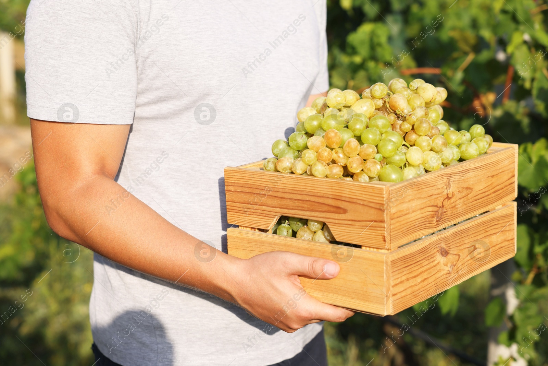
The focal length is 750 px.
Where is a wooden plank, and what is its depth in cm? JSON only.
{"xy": [308, 202], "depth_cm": 95.3}
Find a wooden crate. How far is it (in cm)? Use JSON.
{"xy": [385, 226], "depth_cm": 89.3}
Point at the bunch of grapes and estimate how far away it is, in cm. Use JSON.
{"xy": [376, 136], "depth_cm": 97.4}
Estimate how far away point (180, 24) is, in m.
1.00
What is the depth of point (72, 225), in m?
0.95
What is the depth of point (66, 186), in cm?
93.5
